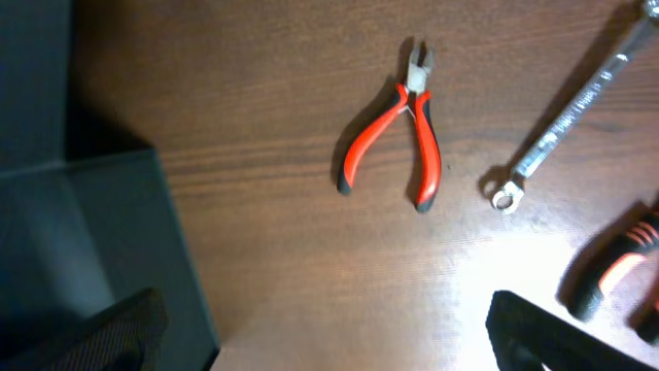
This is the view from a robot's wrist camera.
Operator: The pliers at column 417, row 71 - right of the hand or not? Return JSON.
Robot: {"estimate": true}
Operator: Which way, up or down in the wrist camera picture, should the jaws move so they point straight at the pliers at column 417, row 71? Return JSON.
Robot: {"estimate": "up"}
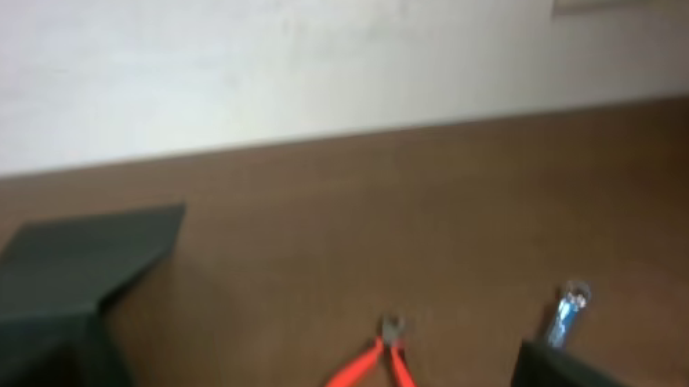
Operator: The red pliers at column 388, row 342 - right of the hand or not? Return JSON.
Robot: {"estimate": true}
